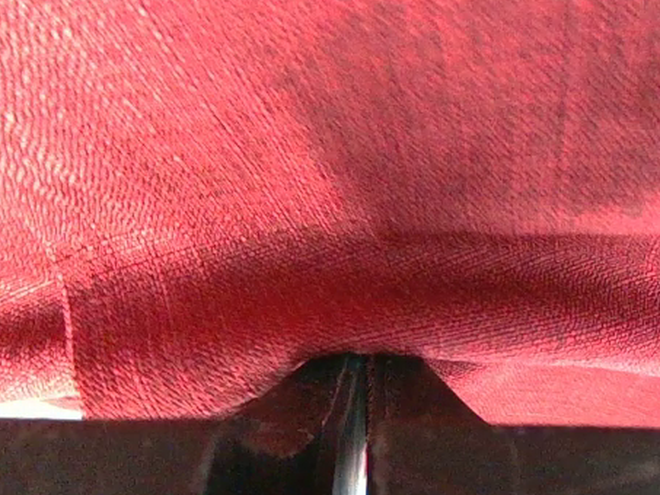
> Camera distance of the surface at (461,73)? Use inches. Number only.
3.1
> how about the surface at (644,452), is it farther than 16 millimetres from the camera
yes
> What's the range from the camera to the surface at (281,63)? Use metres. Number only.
0.082
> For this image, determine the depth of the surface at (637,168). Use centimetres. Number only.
8.6
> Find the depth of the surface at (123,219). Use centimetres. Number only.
10.1
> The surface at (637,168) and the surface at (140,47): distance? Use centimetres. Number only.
7.6
